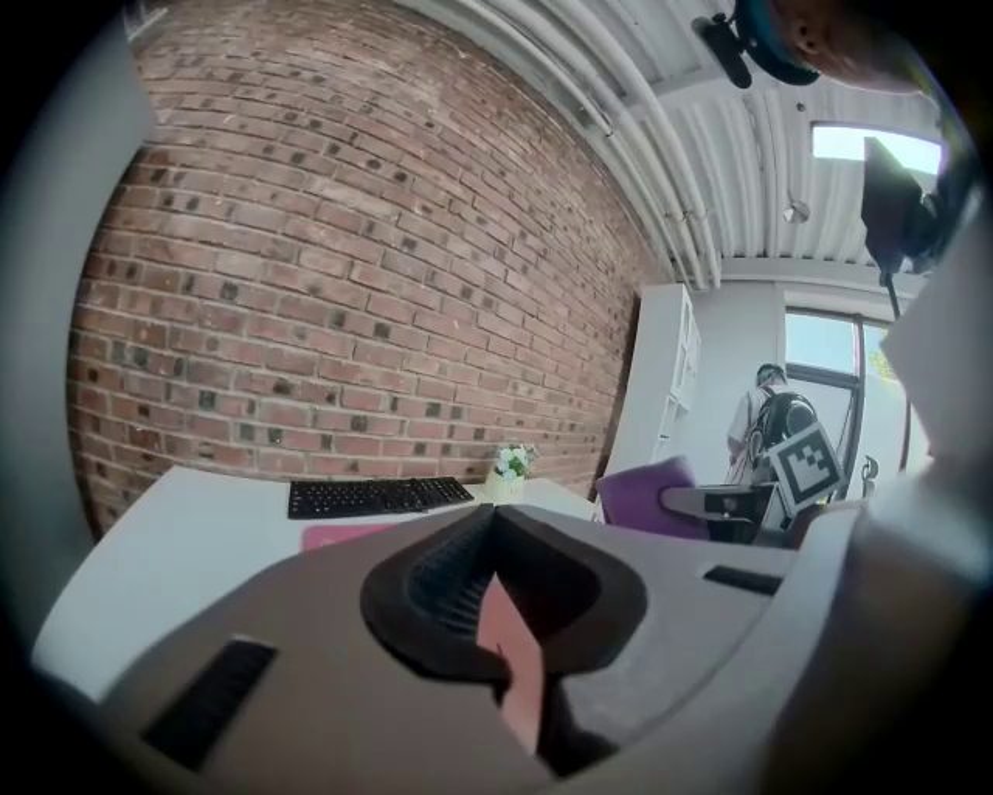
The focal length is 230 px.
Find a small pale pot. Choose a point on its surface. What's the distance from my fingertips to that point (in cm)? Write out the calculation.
Where the fingertips would meet: pixel (509, 501), depth ≈ 11.0 cm
Small pale pot: pixel (501, 492), depth ≈ 67.0 cm
Ahead = object depth - fingertip depth = 67.0 - 11.0 = 56.0 cm
Right of the fingertips ≈ 1.7 cm
Down from the fingertips ≈ 24.5 cm
Straight-line distance = √(ahead² + right² + down²) = √(56.0² + 1.7² + 24.5²) = 61.1 cm
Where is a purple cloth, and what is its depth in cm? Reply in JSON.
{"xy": [629, 496], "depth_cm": 25.0}
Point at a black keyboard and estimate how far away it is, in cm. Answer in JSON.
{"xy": [312, 497], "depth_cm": 39.4}
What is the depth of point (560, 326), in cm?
92.8
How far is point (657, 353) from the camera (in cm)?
117.5
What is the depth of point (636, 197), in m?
1.17
